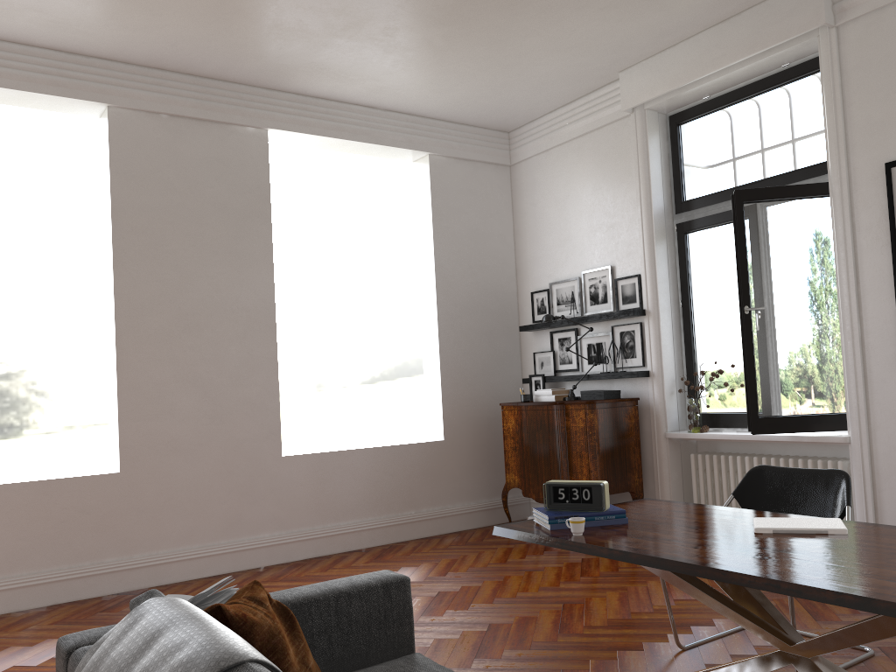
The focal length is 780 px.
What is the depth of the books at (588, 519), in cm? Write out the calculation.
Edges: (532, 515), (626, 519)
Real size ≈ 41.2 cm
Size in the image = √((626 - 532)² + (519 - 515)²) = 94 px
Distance = focal length × real size / size in the image = 780 × 41.2 / 94 = 341.9 cm
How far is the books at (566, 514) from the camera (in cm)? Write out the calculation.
Edges: (533, 514), (625, 512)
Real size ≈ 40.3 cm
Size in the image = √((625 - 533)² + (514 - 512)²) = 92 px
Distance = focal length × real size / size in the image = 780 × 40.3 / 92 = 341.7 cm
